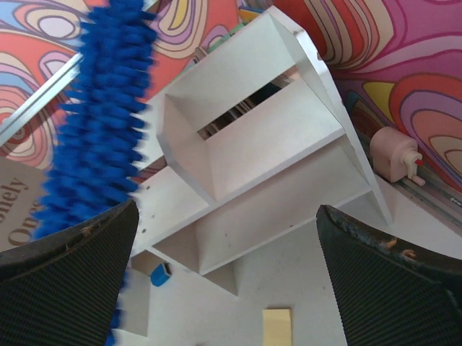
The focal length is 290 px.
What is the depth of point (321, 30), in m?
0.50
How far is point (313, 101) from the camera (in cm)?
38.5
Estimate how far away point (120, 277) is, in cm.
12.7
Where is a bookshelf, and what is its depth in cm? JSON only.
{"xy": [240, 187], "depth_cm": 37.0}
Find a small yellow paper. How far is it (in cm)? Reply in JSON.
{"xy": [276, 318], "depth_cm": 48.8}
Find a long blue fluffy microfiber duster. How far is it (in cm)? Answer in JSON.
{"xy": [95, 155], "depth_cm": 20.2}
